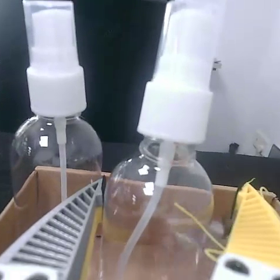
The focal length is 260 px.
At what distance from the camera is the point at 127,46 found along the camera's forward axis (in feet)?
1.347

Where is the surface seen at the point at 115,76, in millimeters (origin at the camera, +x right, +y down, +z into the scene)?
(-40, -104, 434)

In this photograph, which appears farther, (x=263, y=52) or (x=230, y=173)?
(x=263, y=52)

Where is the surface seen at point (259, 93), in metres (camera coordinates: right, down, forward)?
(0.548, -0.212, 1.227)

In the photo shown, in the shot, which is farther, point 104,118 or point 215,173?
point 104,118

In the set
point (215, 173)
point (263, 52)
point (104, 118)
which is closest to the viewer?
point (215, 173)

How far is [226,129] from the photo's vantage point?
1.470 meters

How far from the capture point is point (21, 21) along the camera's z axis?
38.9cm

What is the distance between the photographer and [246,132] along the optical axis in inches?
52.94

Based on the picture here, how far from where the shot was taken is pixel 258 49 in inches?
47.23

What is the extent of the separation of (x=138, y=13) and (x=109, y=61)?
0.083 m

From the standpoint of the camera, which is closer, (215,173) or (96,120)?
(215,173)

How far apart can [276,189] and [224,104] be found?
1.216m

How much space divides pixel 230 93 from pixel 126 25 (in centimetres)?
113.7

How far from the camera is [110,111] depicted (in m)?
0.466

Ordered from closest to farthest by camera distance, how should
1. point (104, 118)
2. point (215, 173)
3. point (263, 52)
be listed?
point (215, 173) < point (104, 118) < point (263, 52)

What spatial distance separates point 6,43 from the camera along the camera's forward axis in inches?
16.17

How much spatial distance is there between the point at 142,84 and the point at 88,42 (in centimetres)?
10.9

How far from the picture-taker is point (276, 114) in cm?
112.2

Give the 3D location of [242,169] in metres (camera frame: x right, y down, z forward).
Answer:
(0.128, 0.037, 0.333)

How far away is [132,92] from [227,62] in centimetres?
110.2

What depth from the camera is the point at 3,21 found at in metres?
0.390

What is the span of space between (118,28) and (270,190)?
0.984ft
